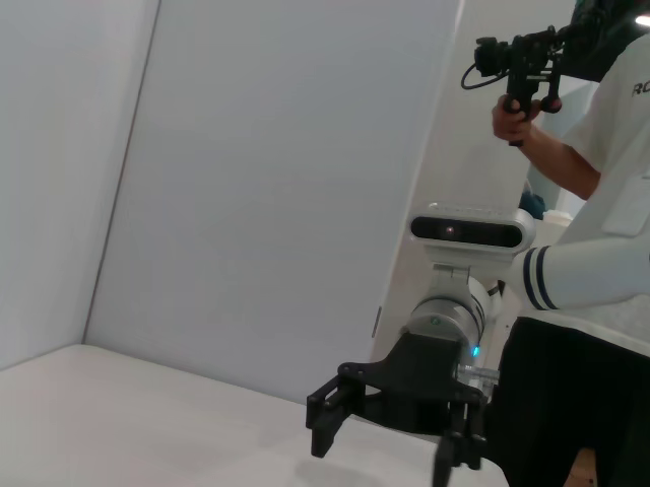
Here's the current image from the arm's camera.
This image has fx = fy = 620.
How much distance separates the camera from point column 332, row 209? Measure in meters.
Around 0.817 meters.
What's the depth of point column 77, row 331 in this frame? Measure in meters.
Around 0.855 meters.
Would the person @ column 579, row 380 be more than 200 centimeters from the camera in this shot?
No.
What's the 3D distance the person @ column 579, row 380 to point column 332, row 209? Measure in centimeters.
Around 50.3 centimeters.
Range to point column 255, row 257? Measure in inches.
Around 33.1 inches.
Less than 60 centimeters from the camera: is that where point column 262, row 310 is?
No.
